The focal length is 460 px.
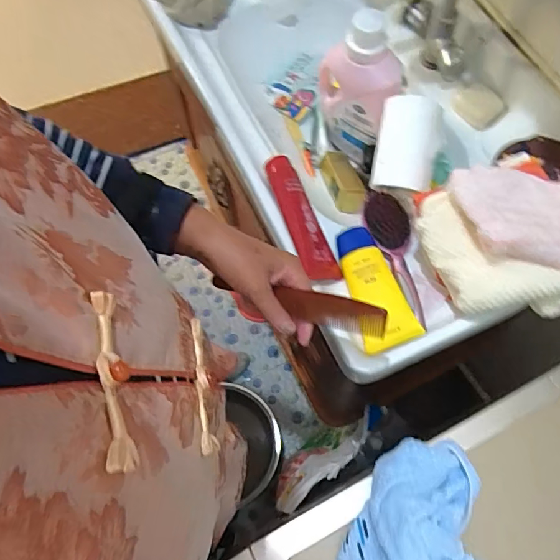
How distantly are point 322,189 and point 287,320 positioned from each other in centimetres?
41.9

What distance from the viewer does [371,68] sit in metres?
0.70

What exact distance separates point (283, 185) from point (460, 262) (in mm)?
260

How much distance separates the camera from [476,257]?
1.783 ft

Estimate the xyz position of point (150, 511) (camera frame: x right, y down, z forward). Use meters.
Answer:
(-0.060, 0.109, 0.218)

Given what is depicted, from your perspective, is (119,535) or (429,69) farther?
(429,69)

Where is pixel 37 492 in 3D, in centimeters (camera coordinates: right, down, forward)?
(-8.6, 7.7, 17.2)

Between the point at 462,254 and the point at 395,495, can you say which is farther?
the point at 462,254

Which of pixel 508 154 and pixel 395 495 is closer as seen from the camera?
pixel 395 495

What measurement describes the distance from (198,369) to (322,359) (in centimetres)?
71.5

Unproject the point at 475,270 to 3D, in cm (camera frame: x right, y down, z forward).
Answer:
(23.7, -1.0, 53.9)

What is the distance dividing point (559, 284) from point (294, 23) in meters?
0.70

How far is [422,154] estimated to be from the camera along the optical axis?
727mm

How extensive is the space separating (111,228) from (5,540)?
0.533 ft

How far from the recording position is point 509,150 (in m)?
0.71

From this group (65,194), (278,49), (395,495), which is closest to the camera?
(65,194)

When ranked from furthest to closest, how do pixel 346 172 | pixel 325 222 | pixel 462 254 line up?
pixel 346 172 > pixel 325 222 > pixel 462 254

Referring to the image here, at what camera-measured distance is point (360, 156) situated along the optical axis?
0.86 metres

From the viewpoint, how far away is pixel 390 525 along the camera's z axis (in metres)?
0.43

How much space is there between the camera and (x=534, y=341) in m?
1.12

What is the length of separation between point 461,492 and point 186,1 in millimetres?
863

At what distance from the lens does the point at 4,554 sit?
0.518ft

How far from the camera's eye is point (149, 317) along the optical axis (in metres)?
0.26
